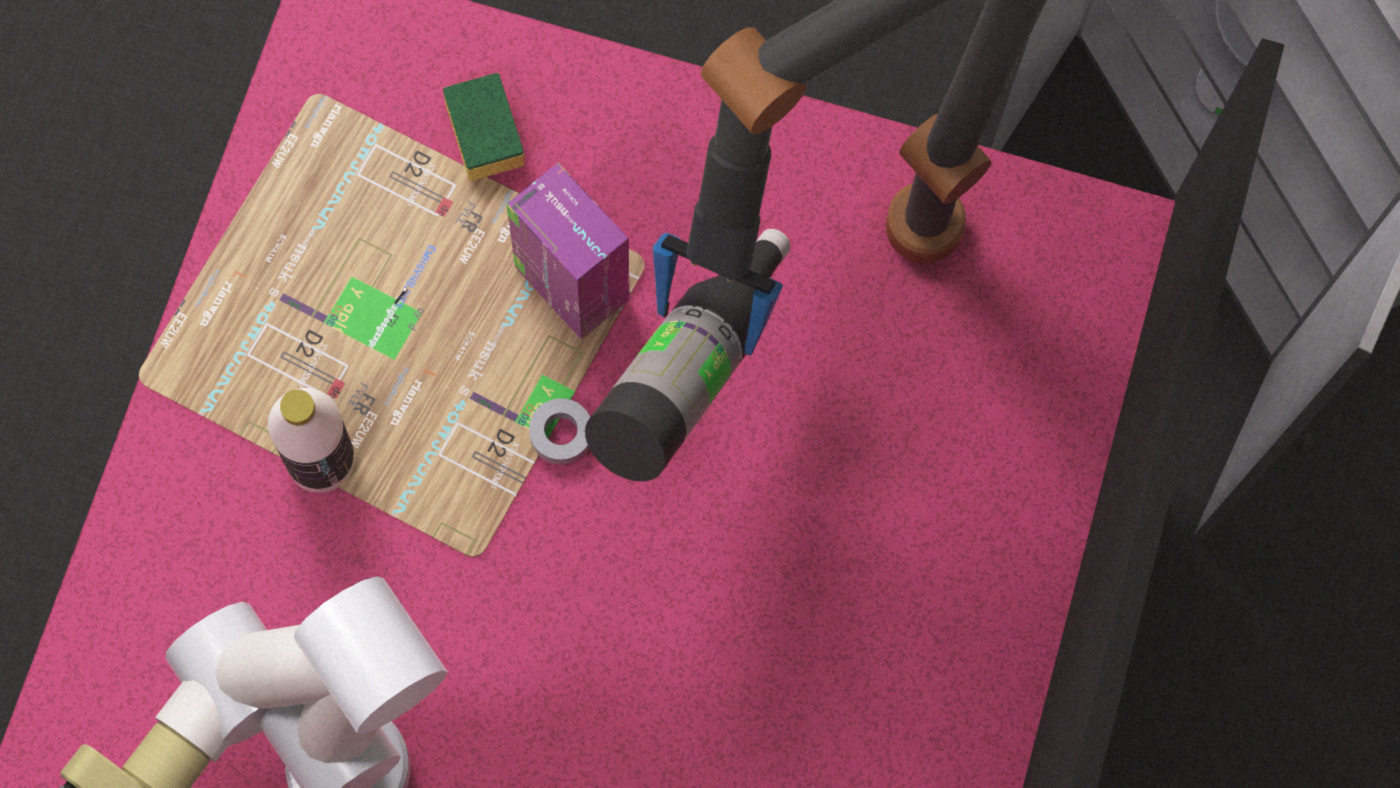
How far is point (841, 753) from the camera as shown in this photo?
240.4 cm

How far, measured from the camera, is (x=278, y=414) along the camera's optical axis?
2327mm

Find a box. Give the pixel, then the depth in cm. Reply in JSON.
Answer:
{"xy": [569, 250], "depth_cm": 235.1}

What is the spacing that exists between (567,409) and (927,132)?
432 mm

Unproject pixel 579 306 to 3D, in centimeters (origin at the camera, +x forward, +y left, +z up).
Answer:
(241.4, 11.2, 8.1)

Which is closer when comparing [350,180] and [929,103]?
[350,180]

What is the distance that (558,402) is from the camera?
247.1cm

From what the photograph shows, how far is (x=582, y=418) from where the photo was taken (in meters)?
2.467

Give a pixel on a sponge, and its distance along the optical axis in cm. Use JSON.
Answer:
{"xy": [484, 126], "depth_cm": 253.1}

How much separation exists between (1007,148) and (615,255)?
1.177 m

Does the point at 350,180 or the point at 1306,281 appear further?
the point at 1306,281

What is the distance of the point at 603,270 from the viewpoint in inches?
93.62

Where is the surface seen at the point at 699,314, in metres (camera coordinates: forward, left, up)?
(2.253, 0.000, 0.069)

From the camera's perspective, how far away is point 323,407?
2331 mm

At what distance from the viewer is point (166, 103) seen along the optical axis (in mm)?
3415

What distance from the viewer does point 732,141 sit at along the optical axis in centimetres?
209.4

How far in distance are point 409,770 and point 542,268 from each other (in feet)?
1.569

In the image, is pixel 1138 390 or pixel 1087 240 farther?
pixel 1087 240

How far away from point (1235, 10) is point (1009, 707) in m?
0.966
